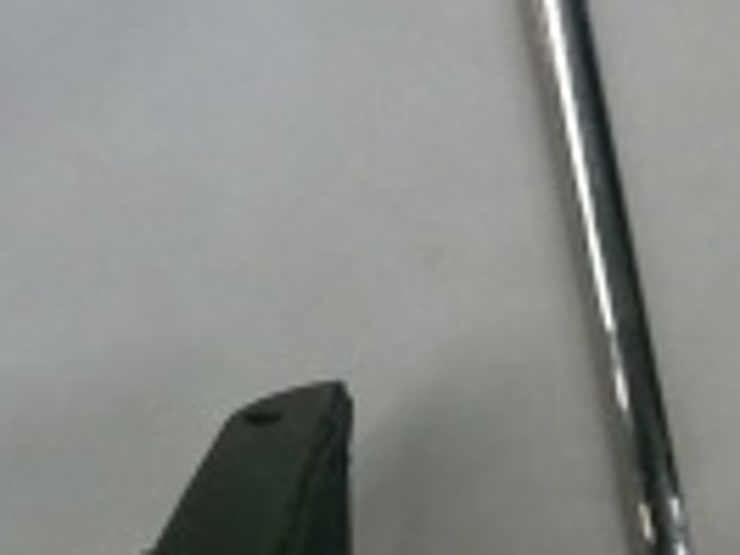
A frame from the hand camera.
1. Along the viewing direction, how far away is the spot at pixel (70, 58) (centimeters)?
Approximately 13.2 centimeters
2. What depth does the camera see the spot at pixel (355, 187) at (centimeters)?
Approximately 13.2 centimeters
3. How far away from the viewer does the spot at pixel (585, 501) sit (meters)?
Approximately 0.126 meters
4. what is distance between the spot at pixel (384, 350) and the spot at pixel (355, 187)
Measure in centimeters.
Approximately 1.8 centimeters
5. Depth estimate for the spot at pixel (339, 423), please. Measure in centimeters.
Approximately 9.6 centimeters
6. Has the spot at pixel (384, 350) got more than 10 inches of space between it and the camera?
No
